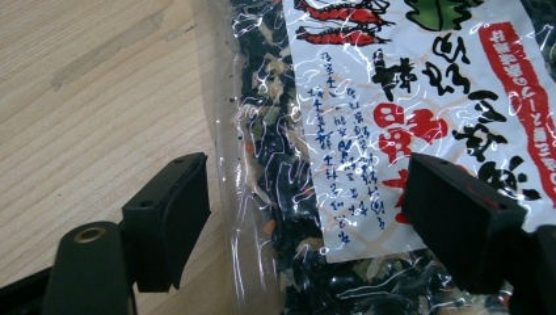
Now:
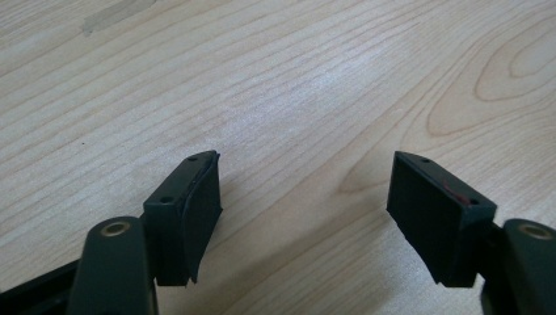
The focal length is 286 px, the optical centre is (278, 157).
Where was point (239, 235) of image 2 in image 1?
[213, 268]
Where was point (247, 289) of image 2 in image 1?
out of view
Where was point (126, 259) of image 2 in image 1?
on the gripper
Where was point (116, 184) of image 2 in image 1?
hidden
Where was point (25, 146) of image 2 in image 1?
[4, 203]
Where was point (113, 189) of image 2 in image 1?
hidden
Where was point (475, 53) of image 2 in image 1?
hidden
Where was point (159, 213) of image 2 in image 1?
on the gripper
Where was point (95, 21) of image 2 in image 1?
[63, 75]
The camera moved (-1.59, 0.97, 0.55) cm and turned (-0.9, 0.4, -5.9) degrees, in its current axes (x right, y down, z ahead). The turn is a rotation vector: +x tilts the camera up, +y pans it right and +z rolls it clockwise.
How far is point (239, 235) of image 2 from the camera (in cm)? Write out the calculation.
Match in image 1: (213, 268)
Lens distortion: small
With the camera's turn undone = (213, 268) rotated by (0.9, -0.4, 5.9) degrees = (200, 256)
Shift in x = 200 − 239 = -39 px
Pixels from centre = 200 − 278 = -78 px
Depth = (focal length × move right − pixels from centre × move ahead) / shift = (286 × (-1.59) − (-78) × 0.55) / (-39) = (-454.74 − (-42.9)) / (-39) = -411.84 / (-39) = 10.6 cm
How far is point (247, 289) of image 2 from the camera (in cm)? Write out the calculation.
Match in image 1: out of view, so can't triangulate
Estimated depth ≈ 10.0 cm
